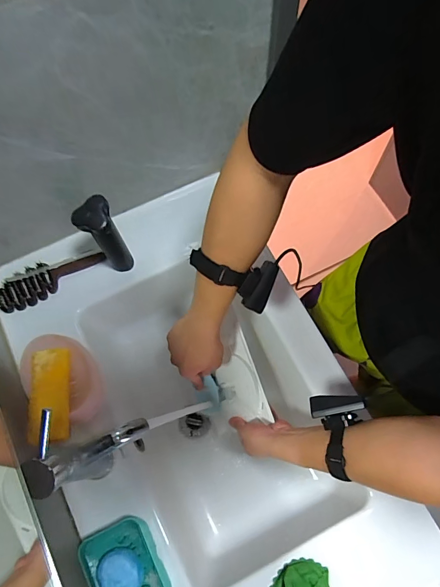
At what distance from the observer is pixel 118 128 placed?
1.887ft

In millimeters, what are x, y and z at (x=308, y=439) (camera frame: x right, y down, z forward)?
(121, 200, 447)

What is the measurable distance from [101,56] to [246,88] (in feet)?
0.716

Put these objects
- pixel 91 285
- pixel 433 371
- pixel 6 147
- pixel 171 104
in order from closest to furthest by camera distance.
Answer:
pixel 433 371 → pixel 6 147 → pixel 171 104 → pixel 91 285

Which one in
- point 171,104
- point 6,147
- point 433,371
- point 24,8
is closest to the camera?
point 433,371

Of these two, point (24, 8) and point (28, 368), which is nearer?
point (24, 8)

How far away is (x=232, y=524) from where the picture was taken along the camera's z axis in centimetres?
57.2

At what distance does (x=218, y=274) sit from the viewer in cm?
46.2

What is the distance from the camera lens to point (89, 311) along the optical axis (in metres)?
0.636

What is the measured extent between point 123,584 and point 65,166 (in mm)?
604

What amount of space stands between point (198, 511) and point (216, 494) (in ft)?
0.145

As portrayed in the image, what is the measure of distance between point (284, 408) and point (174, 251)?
36.1 cm

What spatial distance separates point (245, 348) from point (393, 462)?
0.303m

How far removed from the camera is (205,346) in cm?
52.7

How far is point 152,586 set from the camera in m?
0.437

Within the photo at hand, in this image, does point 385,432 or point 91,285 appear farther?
point 91,285

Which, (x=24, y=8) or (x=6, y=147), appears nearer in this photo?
(x=24, y=8)

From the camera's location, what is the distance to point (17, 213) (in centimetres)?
61.8

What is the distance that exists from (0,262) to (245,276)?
18.39 inches

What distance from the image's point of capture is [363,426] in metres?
0.401

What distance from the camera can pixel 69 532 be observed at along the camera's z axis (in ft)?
1.563

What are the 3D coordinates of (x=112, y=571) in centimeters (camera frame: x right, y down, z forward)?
(-14.5, 37.4, 42.4)

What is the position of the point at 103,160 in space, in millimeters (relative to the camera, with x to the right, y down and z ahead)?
(-178, -196, 609)
